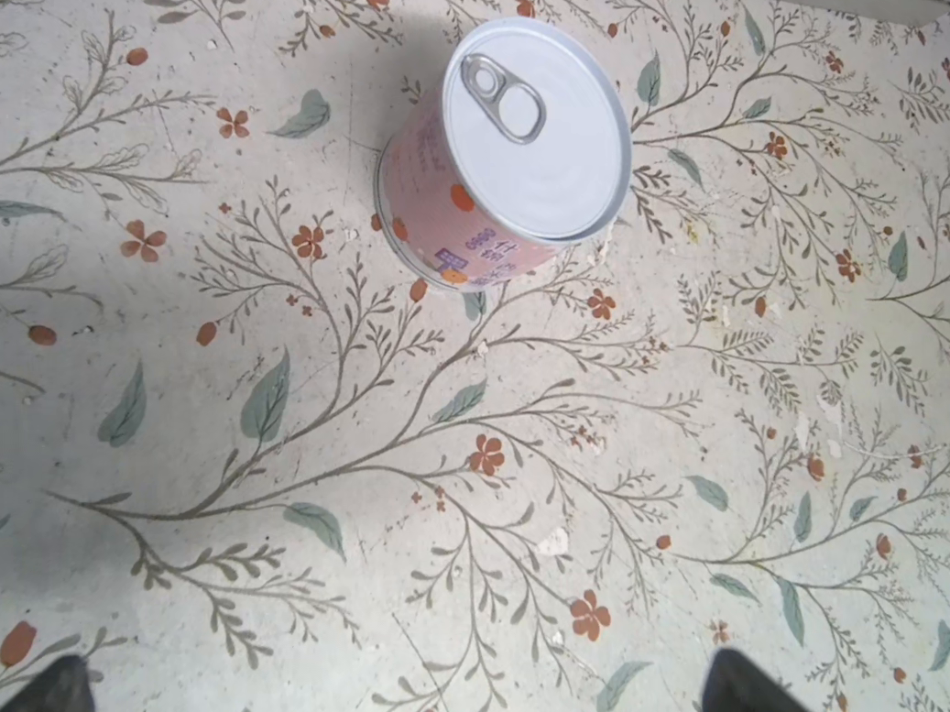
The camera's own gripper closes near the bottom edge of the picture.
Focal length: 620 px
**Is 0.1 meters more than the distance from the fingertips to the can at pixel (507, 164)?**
no

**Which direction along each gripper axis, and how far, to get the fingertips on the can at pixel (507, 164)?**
right: 0.039 meters, up: 0.044 meters, forward: 0.140 meters

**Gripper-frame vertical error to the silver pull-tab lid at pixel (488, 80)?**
up: 0.067 meters

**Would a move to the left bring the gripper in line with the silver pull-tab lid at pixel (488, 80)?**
no

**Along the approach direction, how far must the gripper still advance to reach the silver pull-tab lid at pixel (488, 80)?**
0.154 meters

